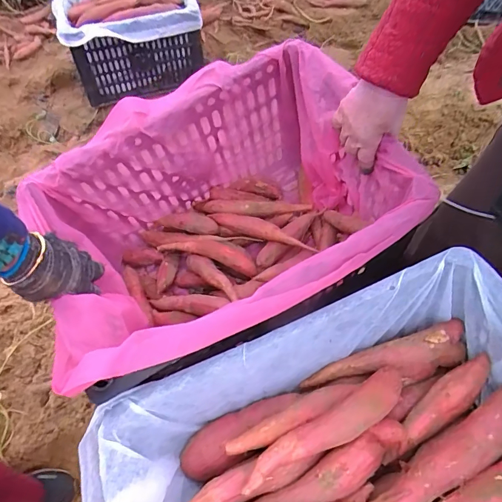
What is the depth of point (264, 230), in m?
0.702
